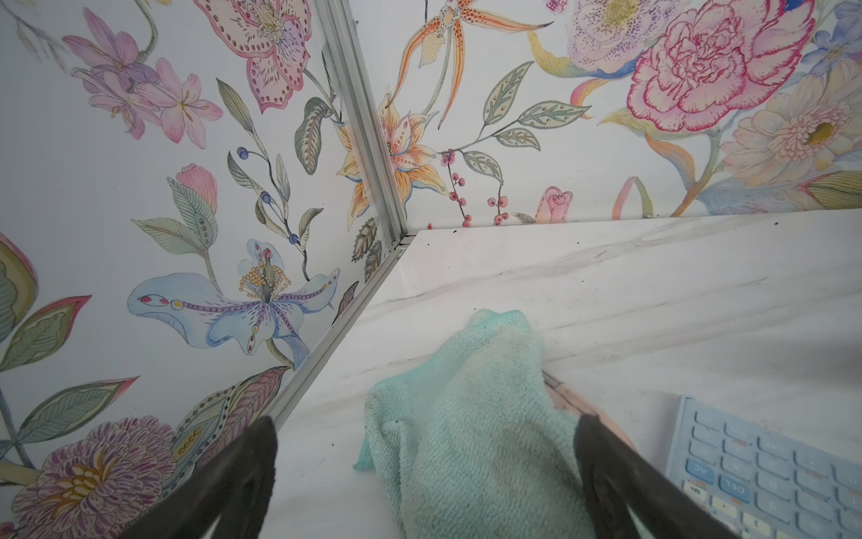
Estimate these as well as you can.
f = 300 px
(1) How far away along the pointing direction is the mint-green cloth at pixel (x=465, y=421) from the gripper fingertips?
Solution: 4.4 centimetres.
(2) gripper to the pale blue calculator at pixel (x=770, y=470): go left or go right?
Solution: Right, judging by the image.
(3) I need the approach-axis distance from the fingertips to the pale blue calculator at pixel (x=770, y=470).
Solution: 2.9 centimetres from the fingertips.
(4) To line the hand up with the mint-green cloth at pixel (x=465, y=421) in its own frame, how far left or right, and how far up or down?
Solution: The gripper should go 2.0 centimetres right and 5.2 centimetres down.
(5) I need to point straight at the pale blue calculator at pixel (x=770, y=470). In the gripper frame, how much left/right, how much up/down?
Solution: Shift 17.2 centimetres right and 6.8 centimetres down.
